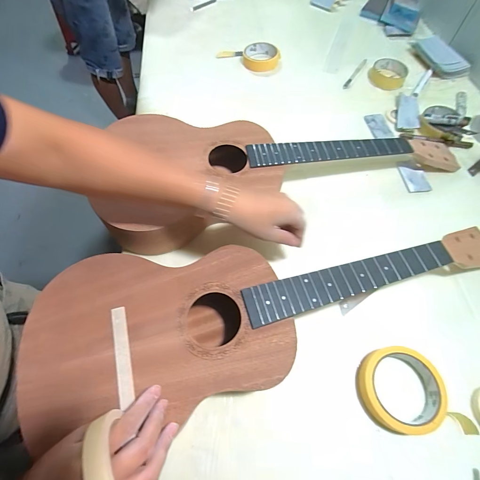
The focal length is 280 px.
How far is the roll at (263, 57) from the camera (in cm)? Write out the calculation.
Edge pixels: (241, 57), (280, 57)
True size ≈ 9.4 cm
Apparent size = 280 − 241 = 39 px
Depth = focal length × true size ÷ apparent size = 280 × 9.4 ÷ 39 = 67.5 cm
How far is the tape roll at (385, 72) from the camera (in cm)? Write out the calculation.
Edge pixels: (368, 74), (407, 74)
True size ≈ 9.0 cm
Apparent size = 407 − 368 = 39 px
Depth = focal length × true size ÷ apparent size = 280 × 9.0 ÷ 39 = 64.6 cm
